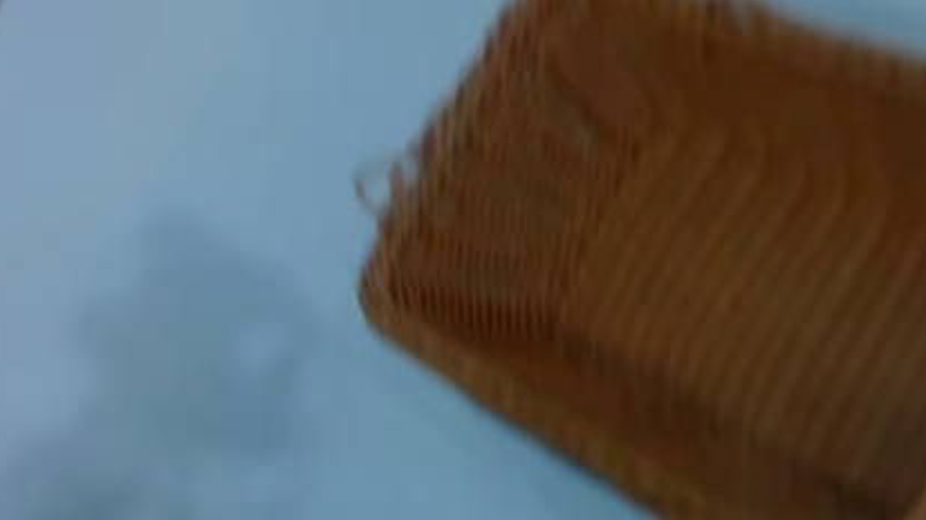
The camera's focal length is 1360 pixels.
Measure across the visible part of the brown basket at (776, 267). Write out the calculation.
Real span ≈ 21.3 cm
Opposite edges: (604, 477), (877, 50)
Apparent span = √((877 - 604)² + (477 - 50)²) = 507 px
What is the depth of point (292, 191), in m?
0.772
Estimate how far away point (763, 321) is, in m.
0.650
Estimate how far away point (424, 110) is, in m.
0.763
